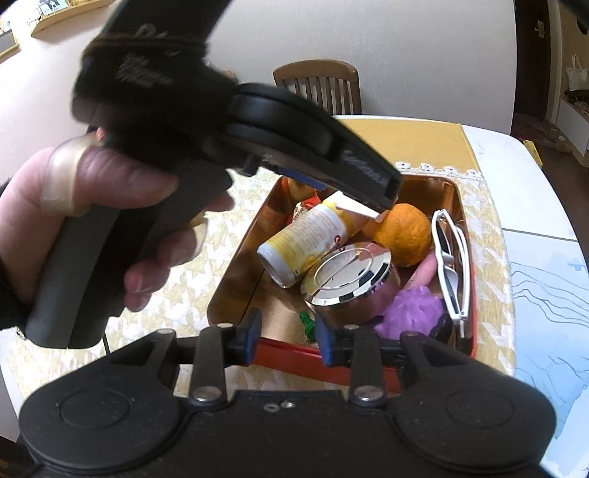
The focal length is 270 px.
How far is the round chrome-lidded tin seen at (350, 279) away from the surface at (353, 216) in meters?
0.074 metres.

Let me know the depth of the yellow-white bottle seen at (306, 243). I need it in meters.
0.231 metres.

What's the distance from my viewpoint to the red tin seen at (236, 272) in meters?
0.223 metres.

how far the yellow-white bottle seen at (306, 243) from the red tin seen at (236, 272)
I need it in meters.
0.063 metres.

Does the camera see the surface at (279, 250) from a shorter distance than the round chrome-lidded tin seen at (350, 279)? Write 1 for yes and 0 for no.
0

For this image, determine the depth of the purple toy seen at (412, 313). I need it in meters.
0.160 metres.

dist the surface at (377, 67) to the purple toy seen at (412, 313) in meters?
1.127 metres.

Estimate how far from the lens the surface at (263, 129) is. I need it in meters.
0.073 metres.

